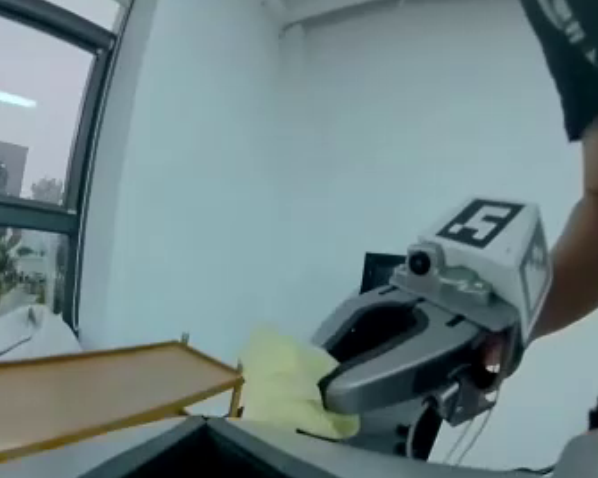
farther of the point at (136, 102) and the point at (243, 318) = point at (243, 318)
the point at (218, 214) camera depth (centimetres) = 113.4
depth of the point at (338, 74) (centimetres) = 158.7
